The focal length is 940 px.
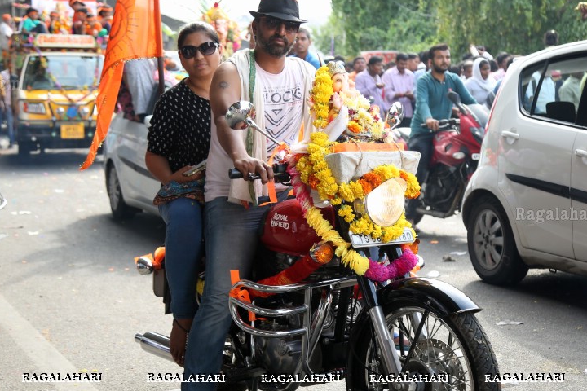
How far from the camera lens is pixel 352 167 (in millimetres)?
3771

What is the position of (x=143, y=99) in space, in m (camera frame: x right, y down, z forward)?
(-1.64, -1.04, 10.26)

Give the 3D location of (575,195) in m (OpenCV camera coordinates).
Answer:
(1.89, 0.00, 6.27)

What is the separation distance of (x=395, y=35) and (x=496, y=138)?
27820 mm

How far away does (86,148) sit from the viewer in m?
20.4

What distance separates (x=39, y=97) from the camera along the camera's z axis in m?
18.4

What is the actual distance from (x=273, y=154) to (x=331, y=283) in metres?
0.65

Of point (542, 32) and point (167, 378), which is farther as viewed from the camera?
point (542, 32)

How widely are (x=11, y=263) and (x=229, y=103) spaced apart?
216 inches

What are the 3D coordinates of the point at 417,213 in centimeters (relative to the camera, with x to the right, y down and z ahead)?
(137, 19, 1031)

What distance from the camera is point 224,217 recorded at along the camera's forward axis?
4.40 metres

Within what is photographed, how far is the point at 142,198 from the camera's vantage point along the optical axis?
1008 cm

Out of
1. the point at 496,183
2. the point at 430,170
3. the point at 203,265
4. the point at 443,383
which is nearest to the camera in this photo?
the point at 443,383

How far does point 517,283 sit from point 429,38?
2660 cm

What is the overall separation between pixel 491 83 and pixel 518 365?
954cm

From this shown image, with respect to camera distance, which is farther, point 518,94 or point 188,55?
point 518,94

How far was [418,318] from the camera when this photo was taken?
3841 millimetres

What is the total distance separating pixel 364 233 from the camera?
3.77 meters

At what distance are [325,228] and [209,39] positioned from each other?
199cm

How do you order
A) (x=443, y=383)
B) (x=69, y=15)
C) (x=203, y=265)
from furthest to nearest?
1. (x=69, y=15)
2. (x=203, y=265)
3. (x=443, y=383)

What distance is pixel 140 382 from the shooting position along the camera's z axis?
5.38m

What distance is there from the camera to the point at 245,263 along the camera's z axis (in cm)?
440

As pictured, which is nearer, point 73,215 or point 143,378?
point 143,378
